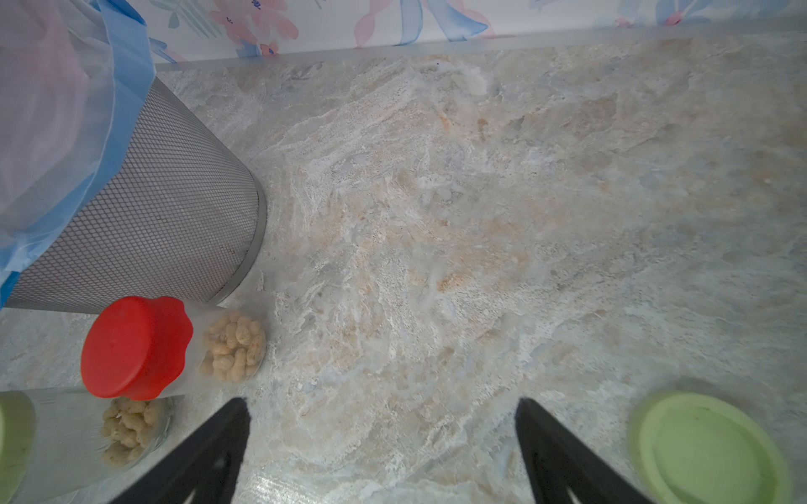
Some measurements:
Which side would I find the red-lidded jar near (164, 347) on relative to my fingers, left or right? Confirmed: left.
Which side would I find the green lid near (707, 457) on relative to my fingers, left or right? Confirmed: right.
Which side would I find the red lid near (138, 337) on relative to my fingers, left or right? Confirmed: left.
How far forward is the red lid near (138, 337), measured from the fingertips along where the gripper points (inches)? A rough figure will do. 3 in.
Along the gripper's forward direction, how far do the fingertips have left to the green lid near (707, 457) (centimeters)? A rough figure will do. About 6 cm.
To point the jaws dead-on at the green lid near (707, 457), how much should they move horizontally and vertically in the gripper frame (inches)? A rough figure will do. The alignment correction needed for the green lid near (707, 457) in the gripper frame is 9 in to the right and 5 in down.
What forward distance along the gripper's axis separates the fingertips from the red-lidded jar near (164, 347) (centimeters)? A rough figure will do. 9 cm ahead.
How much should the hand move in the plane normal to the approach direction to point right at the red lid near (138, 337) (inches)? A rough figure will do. Aligning the claw with the red lid near (138, 337) in gripper coordinates takes 7 in to the left and 2 in down.
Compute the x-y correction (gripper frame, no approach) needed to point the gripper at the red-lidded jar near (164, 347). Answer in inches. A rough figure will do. You'd move 6 in to the left and 2 in down.
